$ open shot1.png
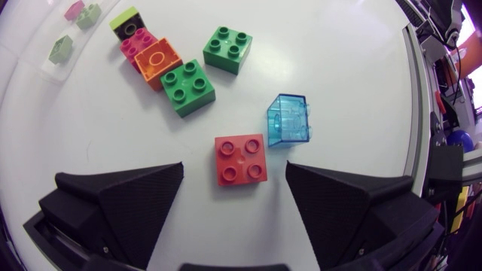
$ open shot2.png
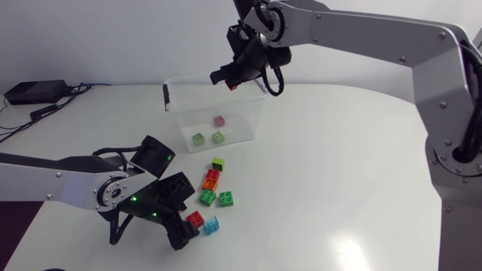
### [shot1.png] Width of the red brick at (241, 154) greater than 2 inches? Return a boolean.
false

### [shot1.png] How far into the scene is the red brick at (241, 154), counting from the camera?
4.2 inches

